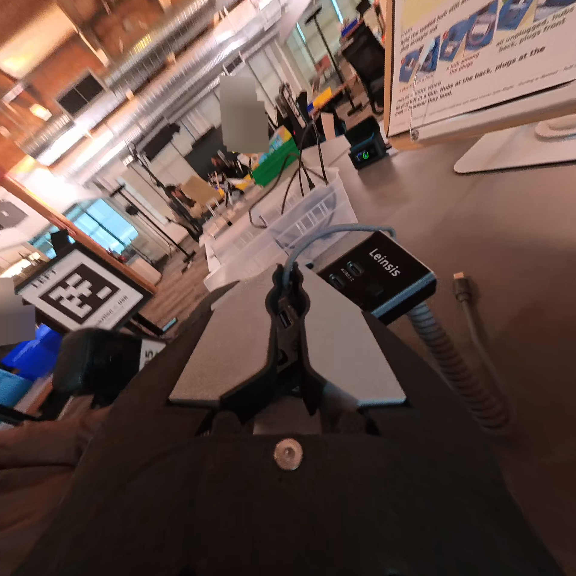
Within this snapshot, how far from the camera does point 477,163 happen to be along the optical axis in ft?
1.11

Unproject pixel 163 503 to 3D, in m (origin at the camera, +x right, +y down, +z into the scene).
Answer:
(-0.022, 0.038, 0.043)

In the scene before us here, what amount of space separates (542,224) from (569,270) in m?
0.06

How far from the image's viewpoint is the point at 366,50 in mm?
2029

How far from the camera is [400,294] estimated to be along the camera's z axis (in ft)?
0.43

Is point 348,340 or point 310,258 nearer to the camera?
point 348,340

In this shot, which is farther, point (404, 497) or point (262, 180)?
point (262, 180)

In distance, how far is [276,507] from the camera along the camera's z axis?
43 millimetres

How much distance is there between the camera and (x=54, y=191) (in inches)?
186.36

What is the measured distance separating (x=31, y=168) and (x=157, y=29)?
3235 millimetres

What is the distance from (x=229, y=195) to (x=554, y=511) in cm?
176.7

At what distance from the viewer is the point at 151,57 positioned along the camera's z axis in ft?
11.81

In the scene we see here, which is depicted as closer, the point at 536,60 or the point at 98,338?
the point at 98,338

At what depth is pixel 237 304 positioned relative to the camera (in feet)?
0.32

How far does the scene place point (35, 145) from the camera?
345.7 centimetres

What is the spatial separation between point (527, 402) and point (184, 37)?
18.223ft

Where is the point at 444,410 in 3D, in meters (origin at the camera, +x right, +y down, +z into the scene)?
(0.040, 0.031, 0.062)

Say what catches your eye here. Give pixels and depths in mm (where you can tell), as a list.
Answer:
- loose dark cable [465, 298]
- USB plug [285, 312]: 146 mm
- grey cable [326, 232]
